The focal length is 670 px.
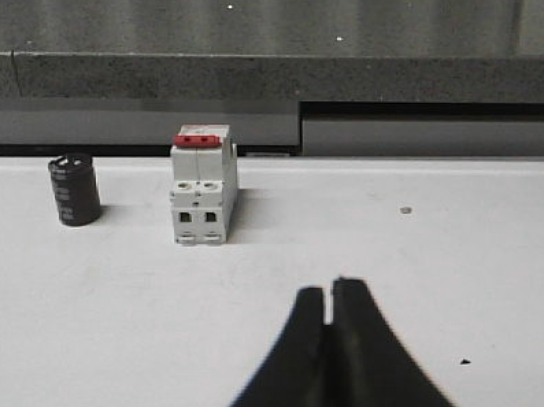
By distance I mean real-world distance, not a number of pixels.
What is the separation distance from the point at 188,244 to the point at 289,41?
19.9 centimetres

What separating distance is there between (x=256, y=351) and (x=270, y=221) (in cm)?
13.7

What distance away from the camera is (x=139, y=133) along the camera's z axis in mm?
596

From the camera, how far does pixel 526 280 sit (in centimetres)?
42.9

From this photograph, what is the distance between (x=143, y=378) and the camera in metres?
0.375

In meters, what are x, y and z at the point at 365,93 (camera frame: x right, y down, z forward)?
(0.076, -0.089, 0.541)

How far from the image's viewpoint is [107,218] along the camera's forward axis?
51.9 centimetres

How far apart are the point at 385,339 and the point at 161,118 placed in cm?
51.2

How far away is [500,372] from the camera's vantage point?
0.362 m

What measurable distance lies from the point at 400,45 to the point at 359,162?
0.105m

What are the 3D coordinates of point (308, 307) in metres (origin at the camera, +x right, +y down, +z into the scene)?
(0.006, 0.016, 0.105)

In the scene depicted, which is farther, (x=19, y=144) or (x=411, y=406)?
(x=19, y=144)

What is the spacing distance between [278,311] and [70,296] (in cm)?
13.1

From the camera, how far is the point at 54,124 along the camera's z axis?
59.8 centimetres

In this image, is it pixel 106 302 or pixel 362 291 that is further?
pixel 106 302

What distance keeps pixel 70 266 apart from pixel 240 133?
0.193 meters

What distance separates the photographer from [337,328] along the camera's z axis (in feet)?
0.318

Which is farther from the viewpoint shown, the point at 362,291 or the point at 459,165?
the point at 459,165

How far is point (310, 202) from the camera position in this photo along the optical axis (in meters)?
0.526

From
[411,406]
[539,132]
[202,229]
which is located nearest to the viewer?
[411,406]

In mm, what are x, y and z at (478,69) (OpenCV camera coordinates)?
(165, -107, 521)

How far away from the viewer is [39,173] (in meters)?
0.584

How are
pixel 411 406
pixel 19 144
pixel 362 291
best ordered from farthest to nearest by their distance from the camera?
pixel 19 144
pixel 362 291
pixel 411 406
